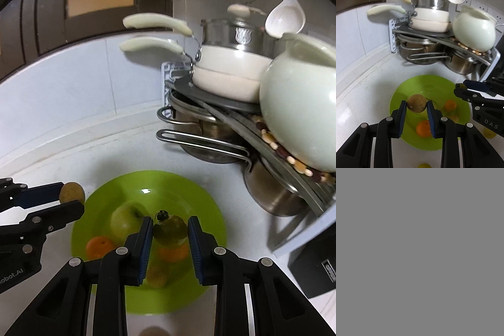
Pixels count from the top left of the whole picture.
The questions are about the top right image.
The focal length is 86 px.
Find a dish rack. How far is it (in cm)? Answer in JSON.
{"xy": [395, 39], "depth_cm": 33.3}
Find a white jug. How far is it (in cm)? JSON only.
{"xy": [473, 32], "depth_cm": 16.2}
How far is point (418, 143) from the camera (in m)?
0.148
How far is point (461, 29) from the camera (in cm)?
18.4
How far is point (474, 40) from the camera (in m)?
0.177
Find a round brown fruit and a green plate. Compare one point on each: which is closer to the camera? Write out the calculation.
Round brown fruit: at (416, 103), depth ≈ 11.2 cm
Green plate: at (403, 92), depth ≈ 23.7 cm
Depths: 11.2 < 23.7
Answer: round brown fruit
